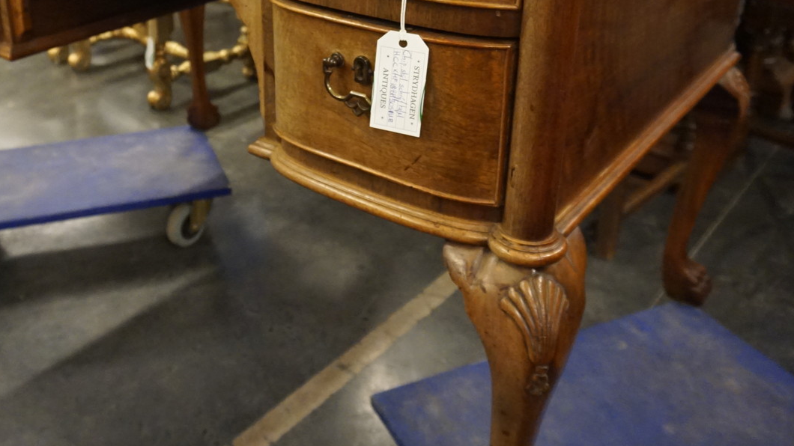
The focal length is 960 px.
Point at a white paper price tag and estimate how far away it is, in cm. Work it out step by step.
Position in the image: (400, 84)
Edge pixels: (396, 132), (402, 34)
Apparent span = √((402 − 396)² + (132 − 34)²) = 98 px
Physical span ≈ 7.1 cm
Distance from the camera = focal length × physical span / apparent span = 960 × 7.1 / 98 = 69.6 cm
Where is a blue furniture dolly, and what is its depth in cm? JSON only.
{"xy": [87, 187], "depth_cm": 138.5}
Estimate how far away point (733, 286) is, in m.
1.323
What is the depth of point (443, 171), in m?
0.701
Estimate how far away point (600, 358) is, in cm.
106.3
